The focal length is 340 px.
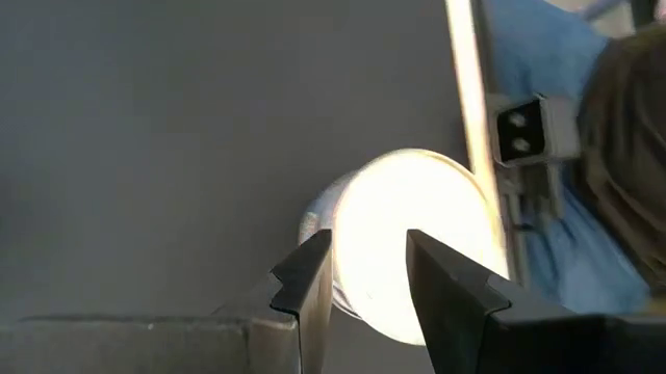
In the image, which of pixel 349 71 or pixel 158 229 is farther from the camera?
pixel 349 71

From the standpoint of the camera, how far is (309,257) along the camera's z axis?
84 mm

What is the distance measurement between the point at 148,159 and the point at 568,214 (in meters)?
0.59

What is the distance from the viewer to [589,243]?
517mm

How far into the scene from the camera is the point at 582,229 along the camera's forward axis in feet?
1.71

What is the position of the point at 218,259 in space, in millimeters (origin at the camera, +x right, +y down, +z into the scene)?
(-68, 40, 193)

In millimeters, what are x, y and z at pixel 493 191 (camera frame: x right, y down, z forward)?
(121, 1, 258)

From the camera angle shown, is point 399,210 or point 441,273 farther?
point 399,210

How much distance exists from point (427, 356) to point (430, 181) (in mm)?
136

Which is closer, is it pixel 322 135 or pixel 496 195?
pixel 322 135

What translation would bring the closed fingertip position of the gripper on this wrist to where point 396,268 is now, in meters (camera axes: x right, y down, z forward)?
(0.016, 0.015, 0.036)

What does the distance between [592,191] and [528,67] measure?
0.727ft

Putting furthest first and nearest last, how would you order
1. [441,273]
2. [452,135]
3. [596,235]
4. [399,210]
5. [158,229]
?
[596,235] > [452,135] > [158,229] > [399,210] > [441,273]

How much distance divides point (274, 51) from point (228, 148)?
0.235 feet

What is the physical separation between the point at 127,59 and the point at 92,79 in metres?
0.02

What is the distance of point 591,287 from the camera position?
510 millimetres

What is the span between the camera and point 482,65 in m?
0.27

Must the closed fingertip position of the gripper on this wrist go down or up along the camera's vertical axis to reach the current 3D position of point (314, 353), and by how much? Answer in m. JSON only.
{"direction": "down", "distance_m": 0.020}

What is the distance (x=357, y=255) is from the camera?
0.14 metres

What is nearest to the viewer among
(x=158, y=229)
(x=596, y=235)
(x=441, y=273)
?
(x=441, y=273)

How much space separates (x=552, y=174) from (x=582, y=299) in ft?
1.34

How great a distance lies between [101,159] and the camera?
0.598 feet

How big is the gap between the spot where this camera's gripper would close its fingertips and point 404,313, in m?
0.05

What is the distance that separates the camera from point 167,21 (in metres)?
0.20

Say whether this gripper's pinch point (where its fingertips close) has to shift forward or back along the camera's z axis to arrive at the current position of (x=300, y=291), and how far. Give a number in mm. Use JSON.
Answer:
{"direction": "back", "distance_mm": 42}

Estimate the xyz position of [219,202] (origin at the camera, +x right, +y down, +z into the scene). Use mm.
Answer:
(-68, 7, 198)

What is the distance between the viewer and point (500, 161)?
25.0 cm
